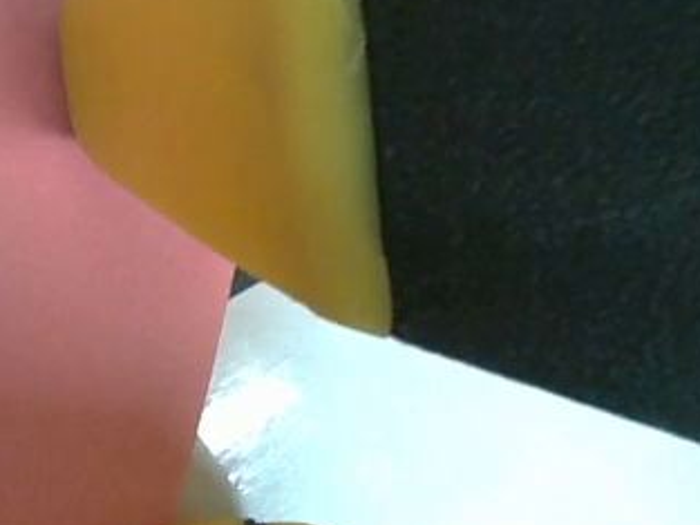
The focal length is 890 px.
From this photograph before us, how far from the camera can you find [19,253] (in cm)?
7.9

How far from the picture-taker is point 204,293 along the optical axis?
91 mm

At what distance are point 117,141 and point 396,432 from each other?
0.053 m

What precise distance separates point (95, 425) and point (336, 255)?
43 mm

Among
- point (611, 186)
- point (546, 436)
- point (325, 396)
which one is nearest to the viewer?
point (611, 186)

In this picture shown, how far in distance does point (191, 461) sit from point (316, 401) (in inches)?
0.63

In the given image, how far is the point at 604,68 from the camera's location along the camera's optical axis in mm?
45

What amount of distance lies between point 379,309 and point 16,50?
0.148 ft

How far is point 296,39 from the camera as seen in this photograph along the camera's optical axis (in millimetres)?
51

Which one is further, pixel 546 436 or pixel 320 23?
pixel 546 436

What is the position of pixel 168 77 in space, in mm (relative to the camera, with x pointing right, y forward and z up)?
(-13, 62, 13)

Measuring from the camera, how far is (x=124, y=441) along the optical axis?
0.087m

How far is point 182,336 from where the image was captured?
0.090 meters

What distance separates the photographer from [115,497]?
0.087m

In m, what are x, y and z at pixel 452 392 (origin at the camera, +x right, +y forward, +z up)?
(0.012, 0.112, -0.016)

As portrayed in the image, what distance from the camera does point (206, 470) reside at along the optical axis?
0.093 metres

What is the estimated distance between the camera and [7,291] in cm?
7.9

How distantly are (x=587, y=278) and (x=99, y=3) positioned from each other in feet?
0.143

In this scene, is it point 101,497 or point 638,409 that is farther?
point 101,497

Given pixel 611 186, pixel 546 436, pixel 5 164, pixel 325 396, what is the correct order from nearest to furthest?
pixel 611 186 → pixel 5 164 → pixel 325 396 → pixel 546 436

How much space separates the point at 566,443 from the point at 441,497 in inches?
0.86

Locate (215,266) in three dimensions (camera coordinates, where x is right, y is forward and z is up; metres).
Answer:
(-0.014, 0.091, 0.000)

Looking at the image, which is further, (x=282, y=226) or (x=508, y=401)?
(x=508, y=401)
